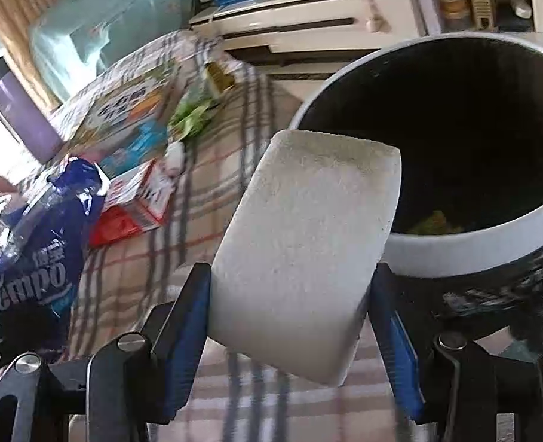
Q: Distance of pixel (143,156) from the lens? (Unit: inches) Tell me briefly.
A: The distance between the lens and pixel (143,156) is 13.4 inches.
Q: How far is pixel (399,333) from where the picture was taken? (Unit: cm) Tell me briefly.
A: Looking through the camera, pixel (399,333) is about 7.6 centimeters away.
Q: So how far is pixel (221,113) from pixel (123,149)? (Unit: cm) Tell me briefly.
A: The Euclidean distance from pixel (221,113) to pixel (123,149) measures 11.0 centimeters.
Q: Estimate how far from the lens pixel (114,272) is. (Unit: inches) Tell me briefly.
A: Pixel (114,272) is at a depth of 10.4 inches.
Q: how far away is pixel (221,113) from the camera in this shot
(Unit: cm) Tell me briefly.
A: Pixel (221,113) lies at roughly 33.9 centimeters from the camera.
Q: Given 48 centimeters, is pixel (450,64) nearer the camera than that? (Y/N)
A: Y
